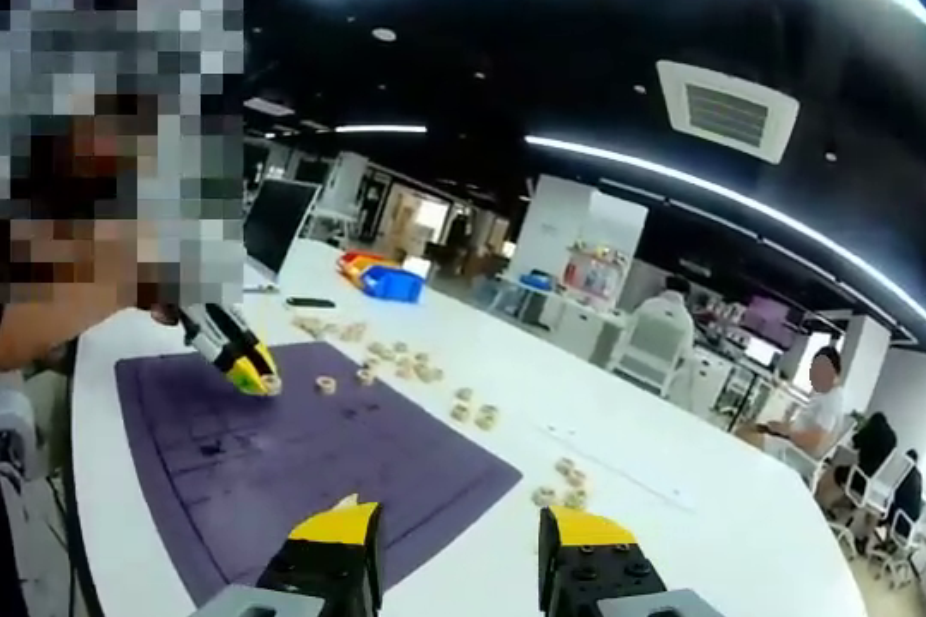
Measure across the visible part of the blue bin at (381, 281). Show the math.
Real size: about 19.0 cm
Opposite edges: (360, 279), (423, 287)
Apparent size = sqrt((423 - 360)^2 + (287 - 279)^2) = 64 px
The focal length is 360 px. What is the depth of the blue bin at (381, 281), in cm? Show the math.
Depth = focal length * real size / apparent size = 360 * 19.0 / 64 = 106.9 cm
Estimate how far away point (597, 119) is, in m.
2.796
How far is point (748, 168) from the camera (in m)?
2.188
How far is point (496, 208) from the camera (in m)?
5.187
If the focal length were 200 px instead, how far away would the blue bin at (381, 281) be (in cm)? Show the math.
Depth = focal length * real size / apparent size = 200 * 19.0 / 64 = 59.4 cm
